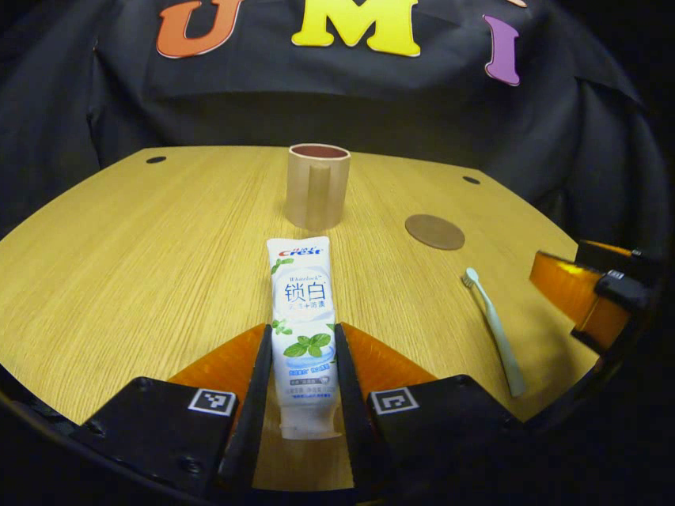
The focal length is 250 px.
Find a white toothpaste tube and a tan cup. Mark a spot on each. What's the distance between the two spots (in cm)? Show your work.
White toothpaste tube: pixel (298, 255), depth ≈ 16.4 cm
Tan cup: pixel (316, 160), depth ≈ 25.2 cm
Difference in the image plane ≈ 10.1 cm
Depth difference = 25.2 - 16.4 = 8.8 cm
Straight-line distance = √(difference in the image plane² + depth difference²) = √(10.1² + 8.8²) = 13.4 cm
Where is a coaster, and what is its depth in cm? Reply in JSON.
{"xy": [429, 228], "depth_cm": 32.3}
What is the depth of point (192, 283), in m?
0.211
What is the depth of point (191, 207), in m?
0.333
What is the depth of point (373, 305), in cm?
20.5
